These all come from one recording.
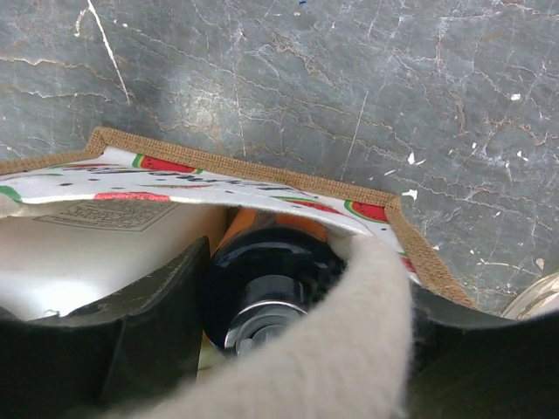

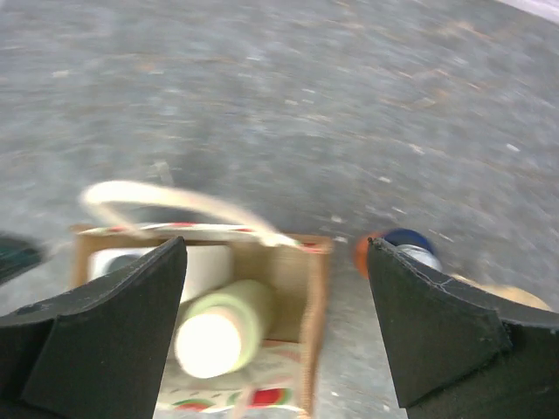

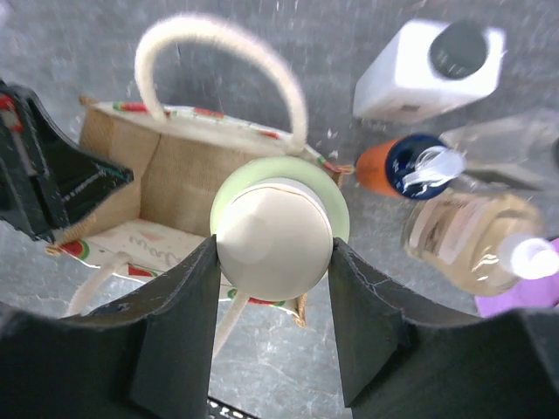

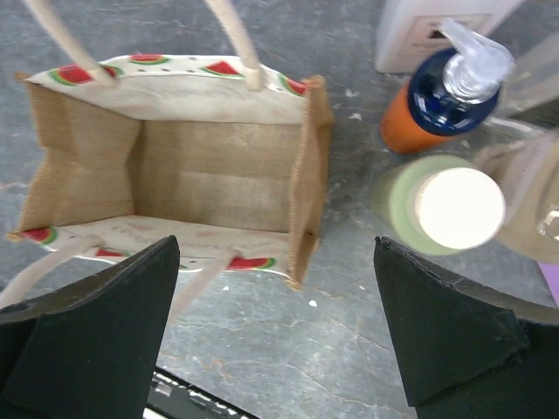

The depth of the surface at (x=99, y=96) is 275 mm.
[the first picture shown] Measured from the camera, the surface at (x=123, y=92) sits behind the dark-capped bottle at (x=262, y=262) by 121 mm.
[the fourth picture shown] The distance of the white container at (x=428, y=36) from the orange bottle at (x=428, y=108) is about 85 mm.
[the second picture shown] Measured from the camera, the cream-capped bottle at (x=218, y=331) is 258 mm away.
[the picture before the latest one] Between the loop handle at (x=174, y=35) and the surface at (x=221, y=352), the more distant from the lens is the surface at (x=221, y=352).
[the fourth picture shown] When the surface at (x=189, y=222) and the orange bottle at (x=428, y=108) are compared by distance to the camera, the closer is the orange bottle at (x=428, y=108).
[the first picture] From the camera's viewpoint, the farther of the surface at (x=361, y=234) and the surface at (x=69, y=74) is the surface at (x=69, y=74).
